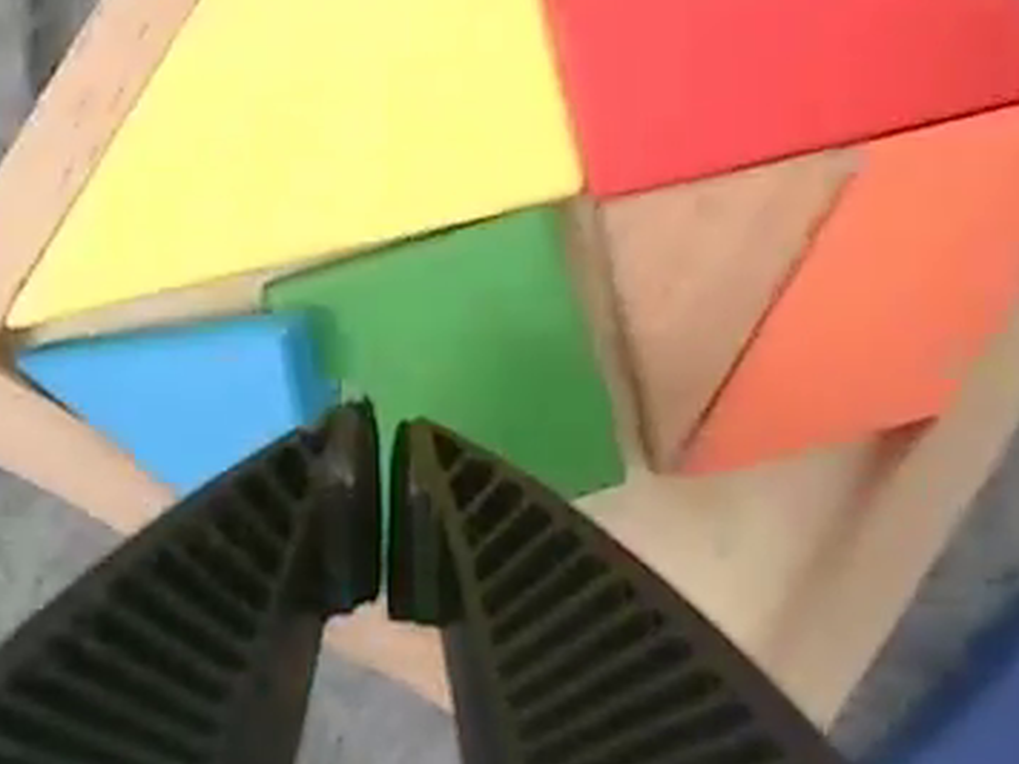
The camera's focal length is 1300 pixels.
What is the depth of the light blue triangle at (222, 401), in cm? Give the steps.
Real span ≈ 2.9 cm
Edges: (87, 421), (328, 387)
Span in pixels = √((328 - 87)² + (421 - 387)²) = 243 px
Depth = focal length · real span / span in pixels = 1300 · 2.9 / 243 = 15.5 cm
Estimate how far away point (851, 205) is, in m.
0.16
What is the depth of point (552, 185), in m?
0.16
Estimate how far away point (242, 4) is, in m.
0.15
